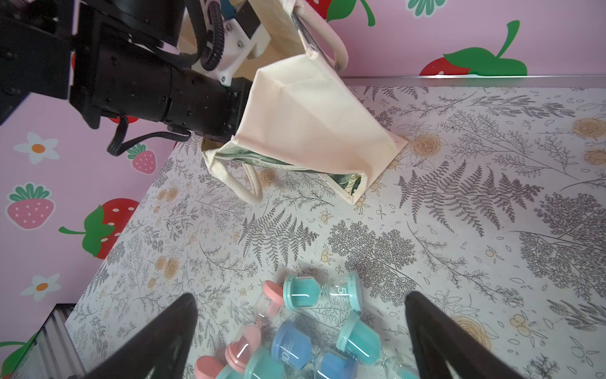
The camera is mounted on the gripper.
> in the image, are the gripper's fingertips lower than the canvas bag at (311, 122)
yes
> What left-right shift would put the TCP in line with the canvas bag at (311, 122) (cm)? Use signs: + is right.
1.0
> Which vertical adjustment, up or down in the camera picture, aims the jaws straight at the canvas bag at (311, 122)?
up
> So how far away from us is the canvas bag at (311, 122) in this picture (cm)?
21.5
